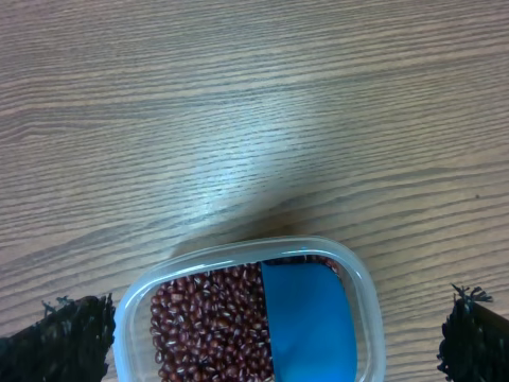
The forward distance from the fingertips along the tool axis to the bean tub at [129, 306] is 8.1 centimetres.
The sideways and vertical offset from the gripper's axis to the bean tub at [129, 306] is 9.0 centimetres to the left and 7.4 centimetres down.
